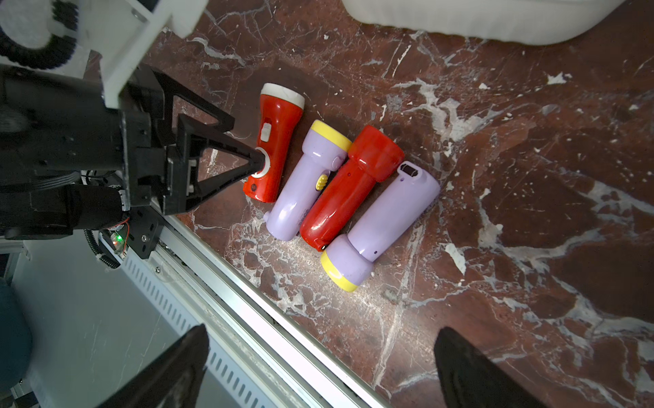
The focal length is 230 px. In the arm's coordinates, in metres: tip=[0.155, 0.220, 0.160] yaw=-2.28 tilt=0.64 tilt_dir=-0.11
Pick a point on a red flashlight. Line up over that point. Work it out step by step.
Red flashlight: at (375, 155)
Going straight down, the gripper lands at: (378, 266)
Offset right in the picture ≈ 0.005 m
Offset up in the picture ≈ 0.098 m
Picture right, in the arm's axes = (cos(yaw), sin(yaw)) = (cos(-2.28), sin(-2.28)) = (-0.651, -0.759)
Picture up, in the arm's axes = (-sin(yaw), cos(yaw)) = (0.759, -0.651)
Move = offset right × picture right + offset up × picture up = 0.005 × (-0.651, -0.759) + 0.098 × (0.759, -0.651) = (0.071, -0.068) m
Target = tip + move = (0.155, 0.220) + (0.071, -0.068) = (0.226, 0.152) m
Length of the move = √(0.071² + (-0.068)²) = 0.098 m
Already lined up (within 0.02 m)? 0.098 ≥ 0.02, so no
